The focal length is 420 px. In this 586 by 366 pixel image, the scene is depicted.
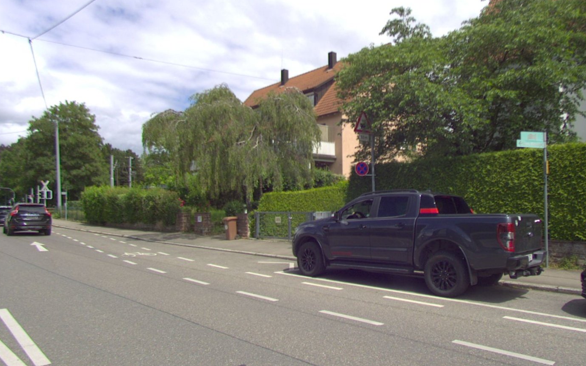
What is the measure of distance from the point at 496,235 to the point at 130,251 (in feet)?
41.7

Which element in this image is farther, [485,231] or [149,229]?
[149,229]

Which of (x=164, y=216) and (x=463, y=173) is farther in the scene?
(x=164, y=216)

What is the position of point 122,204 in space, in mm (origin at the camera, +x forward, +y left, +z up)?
(26724, 10345, -1309)

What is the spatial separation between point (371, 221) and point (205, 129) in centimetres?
1211

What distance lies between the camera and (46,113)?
6915 cm

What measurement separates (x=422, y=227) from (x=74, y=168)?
73.9 m

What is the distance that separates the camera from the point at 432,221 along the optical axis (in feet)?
23.2

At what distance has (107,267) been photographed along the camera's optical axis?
418 inches

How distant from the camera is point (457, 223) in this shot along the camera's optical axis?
6.74 meters

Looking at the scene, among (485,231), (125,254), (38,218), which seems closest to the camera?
(485,231)

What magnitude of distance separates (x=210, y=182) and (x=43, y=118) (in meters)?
63.1

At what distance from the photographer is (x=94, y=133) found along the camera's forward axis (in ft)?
238

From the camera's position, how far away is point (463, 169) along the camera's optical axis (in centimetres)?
1086

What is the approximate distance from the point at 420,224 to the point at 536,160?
4.39m

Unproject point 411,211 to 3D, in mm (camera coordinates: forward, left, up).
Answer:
(7506, -2157, -509)

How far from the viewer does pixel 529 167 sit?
964cm

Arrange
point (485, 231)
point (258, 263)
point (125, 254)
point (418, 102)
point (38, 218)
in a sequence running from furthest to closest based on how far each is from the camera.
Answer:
point (38, 218)
point (125, 254)
point (258, 263)
point (418, 102)
point (485, 231)

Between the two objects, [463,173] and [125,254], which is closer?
[463,173]

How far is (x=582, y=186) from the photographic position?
8.75m

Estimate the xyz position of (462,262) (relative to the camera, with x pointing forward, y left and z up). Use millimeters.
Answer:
(6618, -2754, -1251)

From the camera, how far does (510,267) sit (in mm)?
6073

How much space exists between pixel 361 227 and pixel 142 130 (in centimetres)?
1458
